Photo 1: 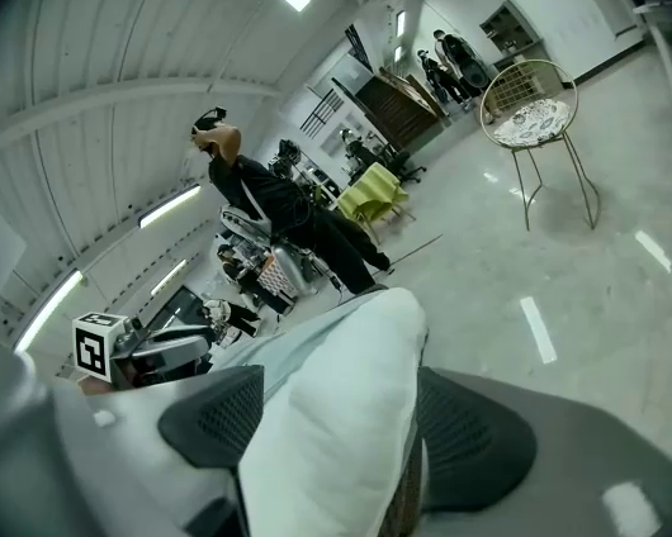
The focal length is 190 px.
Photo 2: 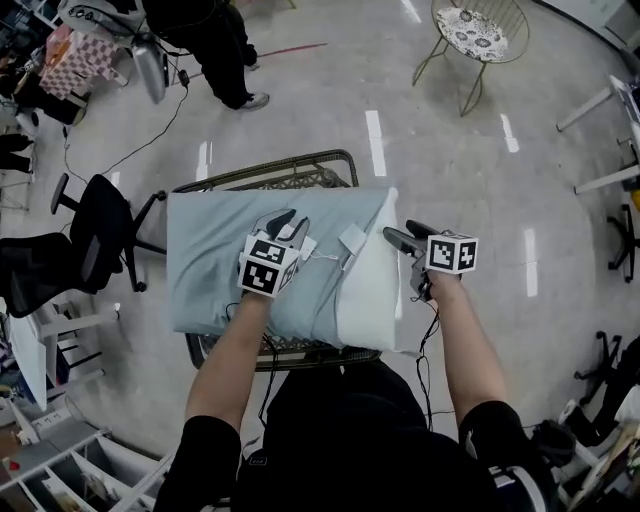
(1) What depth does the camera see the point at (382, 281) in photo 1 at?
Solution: approximately 1.66 meters
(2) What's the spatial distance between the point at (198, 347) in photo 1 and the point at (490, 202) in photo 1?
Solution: approximately 1.78 meters
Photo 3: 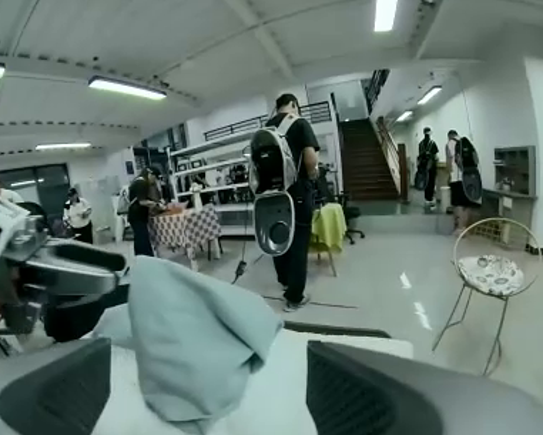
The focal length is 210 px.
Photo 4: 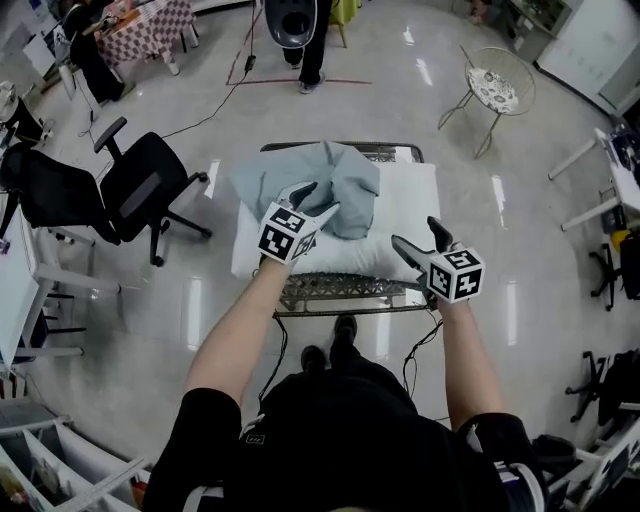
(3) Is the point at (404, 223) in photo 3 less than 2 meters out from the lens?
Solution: no
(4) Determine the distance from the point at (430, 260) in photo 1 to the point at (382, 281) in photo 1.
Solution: approximately 0.47 meters
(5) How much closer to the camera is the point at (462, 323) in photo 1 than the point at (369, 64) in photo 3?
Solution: 2.35 meters
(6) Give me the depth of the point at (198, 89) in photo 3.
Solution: approximately 3.51 meters
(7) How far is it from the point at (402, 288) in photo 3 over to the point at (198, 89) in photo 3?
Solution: approximately 4.19 meters
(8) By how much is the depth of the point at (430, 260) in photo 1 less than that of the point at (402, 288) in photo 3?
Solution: 0.57 meters
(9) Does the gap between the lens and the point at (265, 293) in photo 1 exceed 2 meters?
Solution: yes
